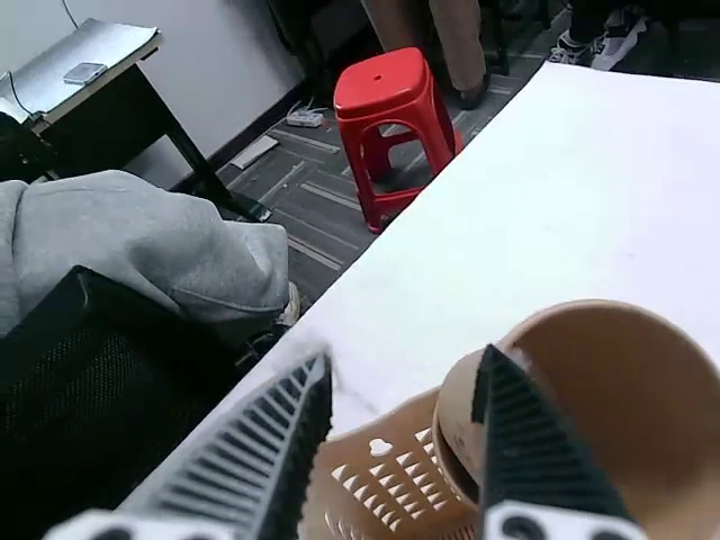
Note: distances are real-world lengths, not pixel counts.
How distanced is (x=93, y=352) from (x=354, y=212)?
51.01 inches

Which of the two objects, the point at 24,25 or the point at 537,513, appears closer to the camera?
the point at 537,513

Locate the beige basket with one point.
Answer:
(372,495)

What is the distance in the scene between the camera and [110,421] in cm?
49.6

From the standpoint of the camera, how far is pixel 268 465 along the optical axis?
9.2 centimetres

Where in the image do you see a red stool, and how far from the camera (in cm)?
[388,102], 127.0 cm

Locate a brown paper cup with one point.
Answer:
[608,393]

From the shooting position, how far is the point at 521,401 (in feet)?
0.35

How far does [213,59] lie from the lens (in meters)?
2.00

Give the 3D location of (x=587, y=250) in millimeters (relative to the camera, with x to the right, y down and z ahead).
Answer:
(197, -19, 445)

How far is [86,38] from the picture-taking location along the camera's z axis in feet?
5.27

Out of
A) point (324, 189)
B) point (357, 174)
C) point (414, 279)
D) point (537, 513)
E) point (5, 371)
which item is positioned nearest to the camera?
point (537, 513)

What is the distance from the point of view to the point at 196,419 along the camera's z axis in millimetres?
599

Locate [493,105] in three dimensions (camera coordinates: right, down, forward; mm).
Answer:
(457, -578, 1770)

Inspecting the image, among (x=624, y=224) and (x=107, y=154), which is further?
(x=107, y=154)

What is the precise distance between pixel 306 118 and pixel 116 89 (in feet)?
3.01

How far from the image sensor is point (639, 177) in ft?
1.55

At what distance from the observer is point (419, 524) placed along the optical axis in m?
0.33

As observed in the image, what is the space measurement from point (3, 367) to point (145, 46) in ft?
3.97

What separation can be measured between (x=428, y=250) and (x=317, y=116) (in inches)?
70.47
